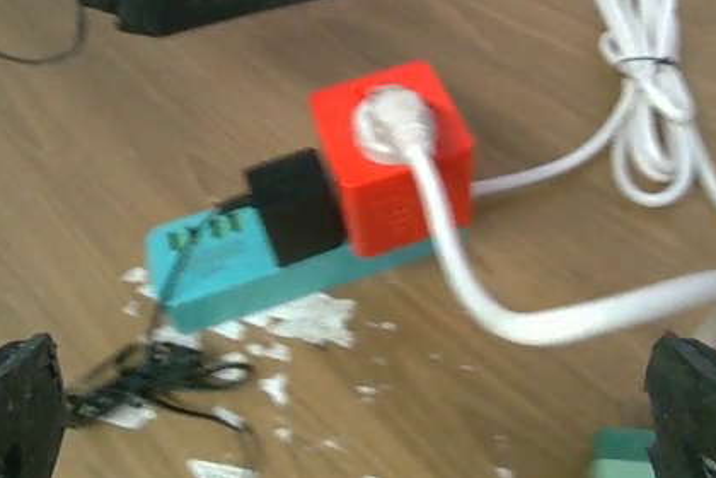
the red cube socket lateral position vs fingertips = 1.2 centimetres right.
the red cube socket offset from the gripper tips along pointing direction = 17.0 centimetres.
